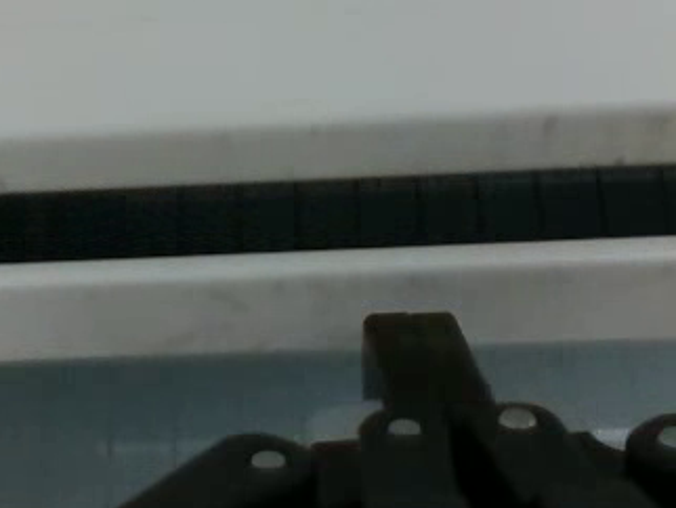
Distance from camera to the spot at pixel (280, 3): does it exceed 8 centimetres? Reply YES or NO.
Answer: YES
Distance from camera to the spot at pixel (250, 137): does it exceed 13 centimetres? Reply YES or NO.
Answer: YES
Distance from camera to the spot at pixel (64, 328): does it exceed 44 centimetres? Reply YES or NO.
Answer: NO
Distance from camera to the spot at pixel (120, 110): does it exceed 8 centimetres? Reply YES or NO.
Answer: YES
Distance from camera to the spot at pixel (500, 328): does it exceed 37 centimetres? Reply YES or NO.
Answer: NO
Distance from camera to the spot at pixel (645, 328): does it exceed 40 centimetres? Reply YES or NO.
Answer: NO
